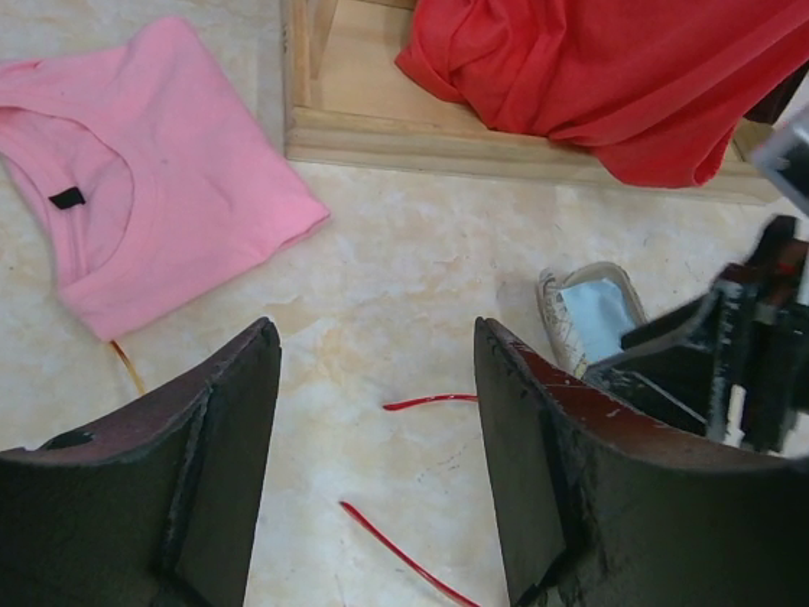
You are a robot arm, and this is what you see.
- Would a move to the left bring the gripper in line with the light blue cloth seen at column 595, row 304?
- No
- I need the approach-axis distance from the fingertips to the light blue cloth. Roughly is fine.
- 20 cm
